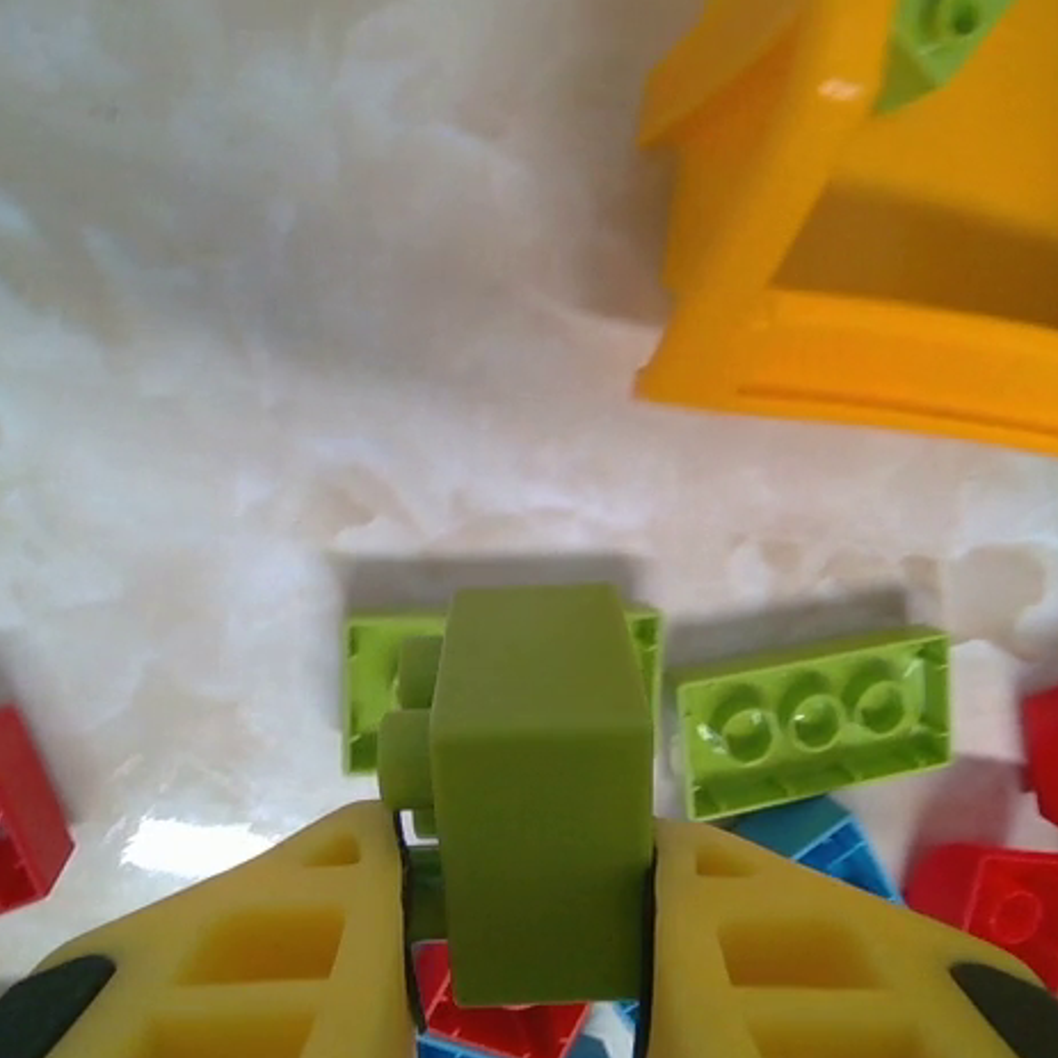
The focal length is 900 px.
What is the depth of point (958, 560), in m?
0.21
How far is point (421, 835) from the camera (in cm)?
8.7
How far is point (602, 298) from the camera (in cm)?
18.4
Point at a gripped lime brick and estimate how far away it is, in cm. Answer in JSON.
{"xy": [535, 782], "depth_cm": 7.7}
